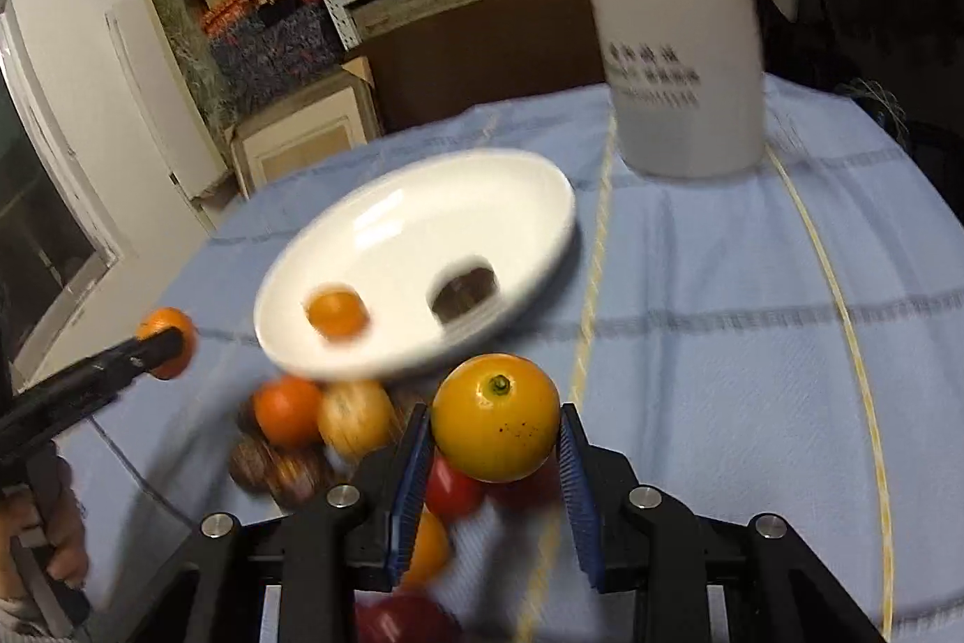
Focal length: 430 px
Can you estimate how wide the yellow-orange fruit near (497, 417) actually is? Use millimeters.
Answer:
~34 mm
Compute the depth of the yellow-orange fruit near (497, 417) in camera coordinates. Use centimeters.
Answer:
~10.3 cm
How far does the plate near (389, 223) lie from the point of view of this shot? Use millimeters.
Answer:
~386 mm
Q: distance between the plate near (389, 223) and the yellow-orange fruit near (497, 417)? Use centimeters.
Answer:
~31.8 cm
